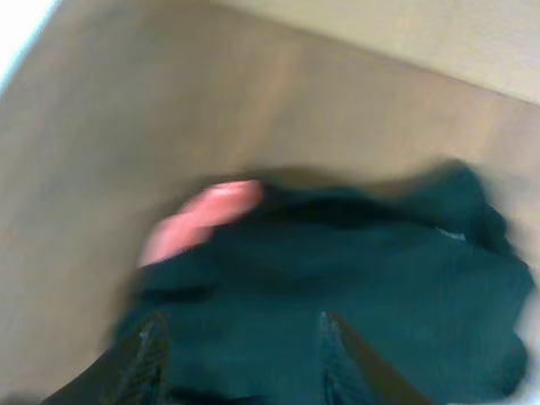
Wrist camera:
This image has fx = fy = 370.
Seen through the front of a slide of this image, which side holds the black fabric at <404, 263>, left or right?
right

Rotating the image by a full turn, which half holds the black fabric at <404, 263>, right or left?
right

